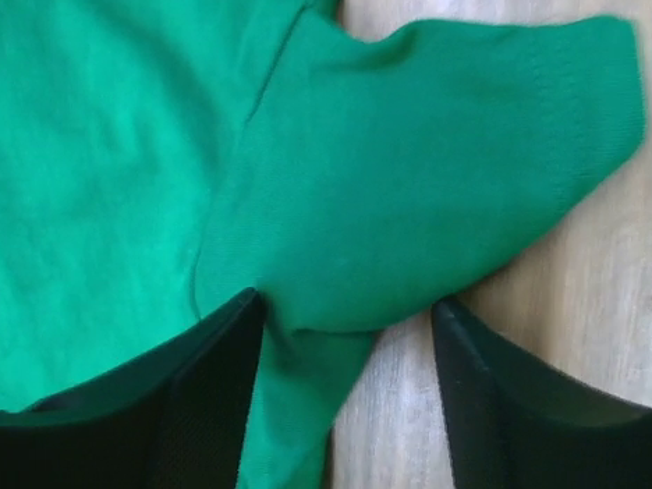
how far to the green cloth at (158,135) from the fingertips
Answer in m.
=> The Euclidean distance from the gripper fingertips to the green cloth at (158,135) is 0.074 meters.
